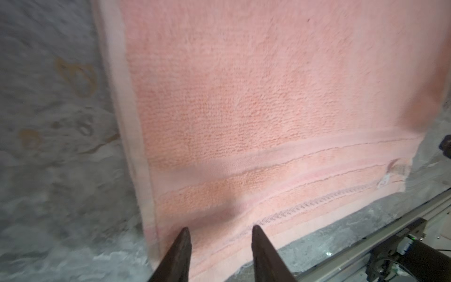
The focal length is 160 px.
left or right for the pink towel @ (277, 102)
Right, judging by the image.
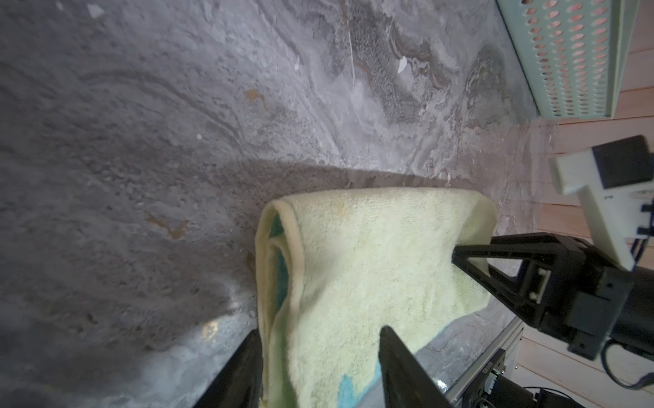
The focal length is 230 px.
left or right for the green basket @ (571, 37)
Right, judging by the image.
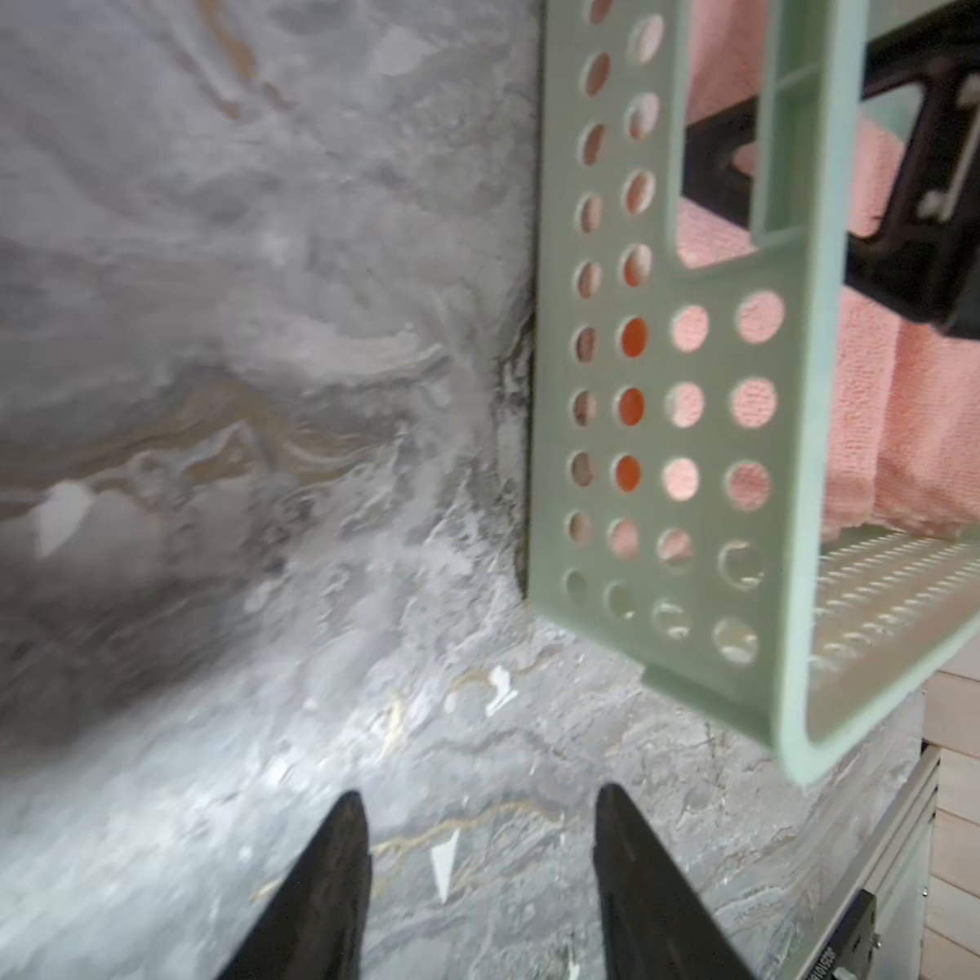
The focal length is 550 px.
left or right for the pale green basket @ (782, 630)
Right, judging by the image.
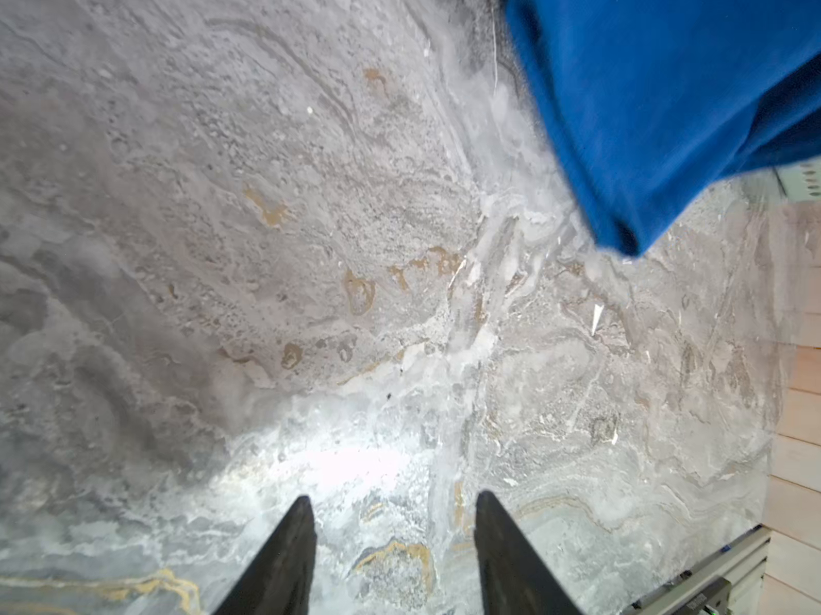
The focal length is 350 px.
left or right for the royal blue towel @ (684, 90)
Right, judging by the image.
